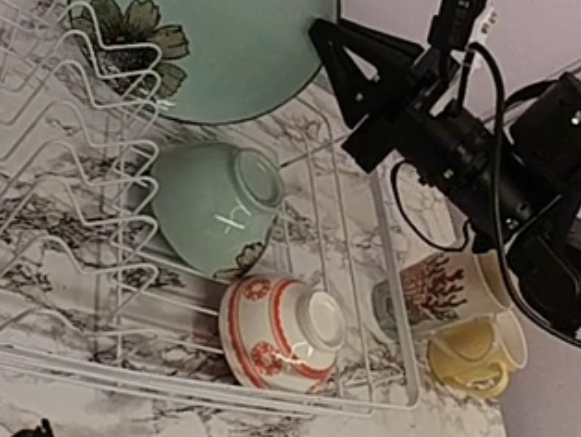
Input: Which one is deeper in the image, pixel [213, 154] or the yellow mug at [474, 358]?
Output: The yellow mug at [474, 358] is farther.
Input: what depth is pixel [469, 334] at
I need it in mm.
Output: Somewhere near 640 mm.
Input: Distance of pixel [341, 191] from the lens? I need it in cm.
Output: I'd say 74.1 cm.
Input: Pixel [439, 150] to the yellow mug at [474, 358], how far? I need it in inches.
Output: Roughly 12.4 in.
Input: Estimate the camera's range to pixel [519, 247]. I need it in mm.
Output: Roughly 405 mm.
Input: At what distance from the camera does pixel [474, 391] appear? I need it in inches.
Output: Maybe 27.3 in.
